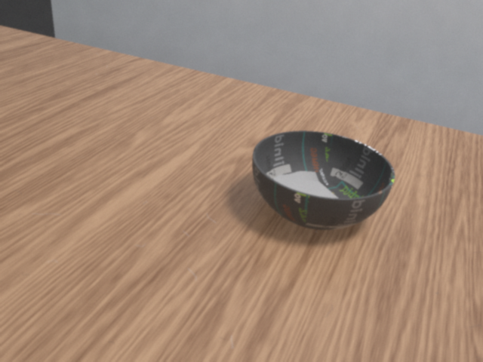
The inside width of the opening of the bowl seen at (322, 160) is 7.8 centimetres.
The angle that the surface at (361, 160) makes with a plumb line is 12°.
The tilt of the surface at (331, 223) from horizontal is 60°.
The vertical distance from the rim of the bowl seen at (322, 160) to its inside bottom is 2.9 centimetres.
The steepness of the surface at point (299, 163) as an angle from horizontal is 56°.
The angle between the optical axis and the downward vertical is 59°.
